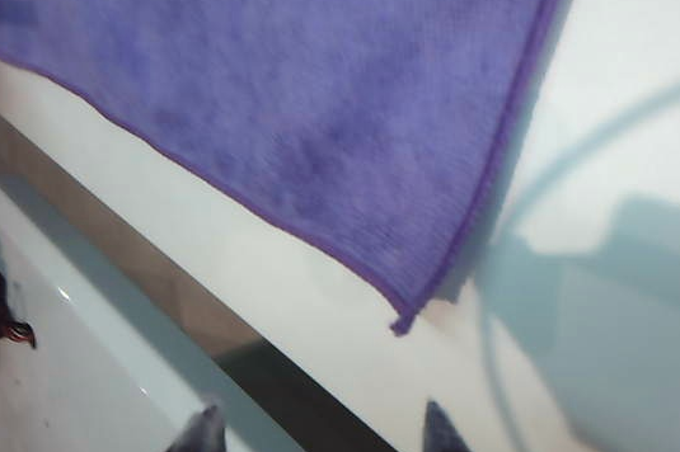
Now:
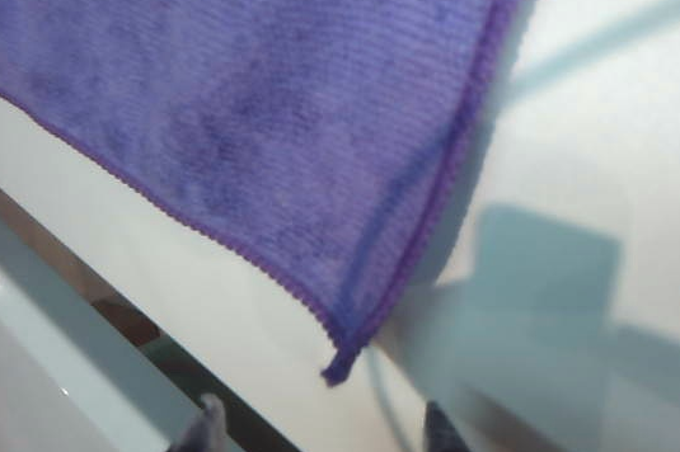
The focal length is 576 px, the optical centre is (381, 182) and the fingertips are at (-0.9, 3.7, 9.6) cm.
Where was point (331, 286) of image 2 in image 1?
[394, 269]
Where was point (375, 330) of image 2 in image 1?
[432, 294]
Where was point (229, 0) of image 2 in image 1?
[331, 56]
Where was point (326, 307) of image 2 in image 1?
[390, 286]
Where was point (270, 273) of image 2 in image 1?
[344, 263]
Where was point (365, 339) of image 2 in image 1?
[424, 301]
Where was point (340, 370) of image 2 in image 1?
[404, 324]
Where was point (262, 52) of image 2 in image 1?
[353, 93]
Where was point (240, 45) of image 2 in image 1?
[337, 87]
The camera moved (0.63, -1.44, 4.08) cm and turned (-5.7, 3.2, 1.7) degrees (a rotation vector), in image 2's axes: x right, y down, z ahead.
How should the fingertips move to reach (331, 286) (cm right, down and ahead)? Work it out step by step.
In image 1: (394, 269)
Lens distortion: small
With the camera's turn undone = (394, 269) rotated by (5.7, -3.2, -1.7) degrees = (364, 211)
Shift in y = 211 - 286 = -75 px
Pixels from centre = 211 - 182 = 29 px
Depth = (focal length * move down - pixels from centre * move ahead) / shift = (576 * (-1.44) - 29 * 4.08) / (-75) = (-829.44 - 118.32) / (-75) = -947.76 / (-75) = 12.6 cm
Right of the camera = (x - centre x) * depth / focal length = (331 - 381) * 12.6 / 576 = -1.1 cm
Down from the camera = (y - centre y) * depth / focal length = (286 - 182) * 12.6 / 576 = 2.3 cm
From the fingertips = (right, down, depth) - fingertips = (-1.1, 2.3, 12.6) - (-0.9, 3.7, 9.6) = (-0.2, -1.4, 3.0) cm
Is that point where the fingertips would close? no
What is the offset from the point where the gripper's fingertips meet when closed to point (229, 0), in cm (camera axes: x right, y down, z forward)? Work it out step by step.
In image 1: (331, 56)
Lens distortion: small
With the camera's turn undone = (331, 56) rotated by (5.7, -3.2, -1.7) degrees = (292, -5)
Shift in x = 292 - 229 = 63 px
Pixels from centre = 292 - 381 = -89 px
Depth = (focal length * move right - pixels from centre * move ahead) / shift = (576 * 0.63 - (-89) * 4.08) / 63 = (362.88 - (-363.12)) / 63 = 726 / 63 = 11.5 cm
Right of the camera = (x - centre x) * depth / focal length = (229 - 381) * 11.5 / 576 = -3.0 cm
Down from the camera = (y - centre y) * depth / focal length = (0 - 182) * 11.5 / 576 = -3.6 cm
From the fingertips = (right, down, depth) - fingertips = (-3.0, -3.6, 11.5) - (-0.9, 3.7, 9.6) = (-2.1, -7.3, 1.9) cm
Is that point where the fingertips would close? no
